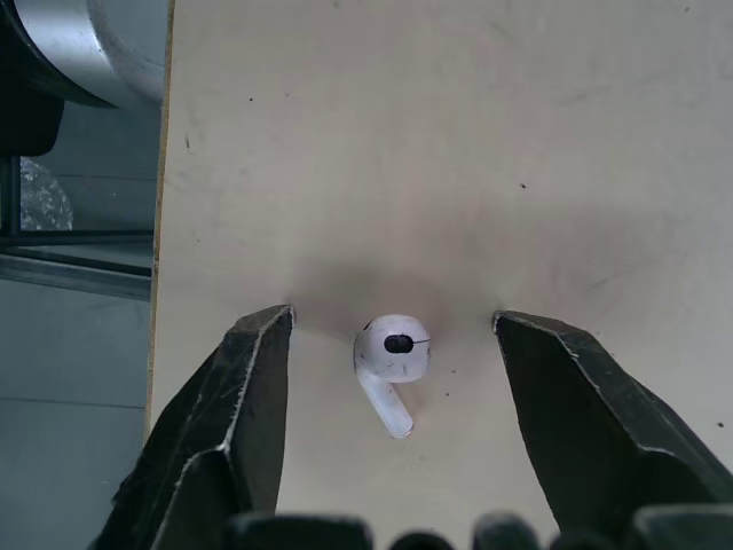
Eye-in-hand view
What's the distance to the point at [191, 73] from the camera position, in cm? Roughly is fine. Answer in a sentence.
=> The depth of the point at [191, 73] is 9 centimeters.
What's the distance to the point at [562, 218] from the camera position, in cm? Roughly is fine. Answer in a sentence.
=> The depth of the point at [562, 218] is 10 centimeters.
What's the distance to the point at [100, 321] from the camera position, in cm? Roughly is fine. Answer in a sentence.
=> The depth of the point at [100, 321] is 87 centimeters.
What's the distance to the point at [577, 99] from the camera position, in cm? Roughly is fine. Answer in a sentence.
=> The depth of the point at [577, 99] is 9 centimeters.
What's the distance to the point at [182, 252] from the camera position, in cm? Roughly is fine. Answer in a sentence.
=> The depth of the point at [182, 252] is 10 centimeters.
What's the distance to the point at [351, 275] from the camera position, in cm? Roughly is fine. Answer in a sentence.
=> The depth of the point at [351, 275] is 10 centimeters.
